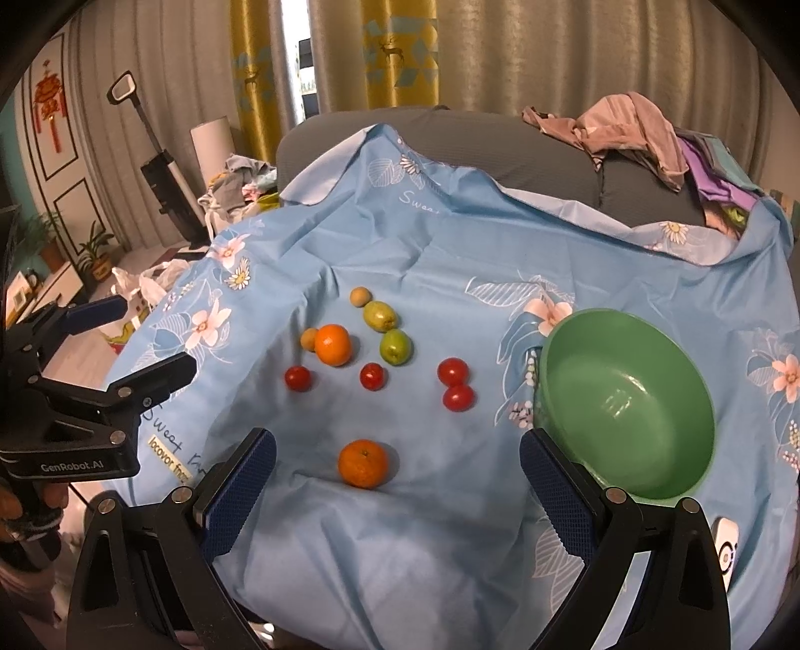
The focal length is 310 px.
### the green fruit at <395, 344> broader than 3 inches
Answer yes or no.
no

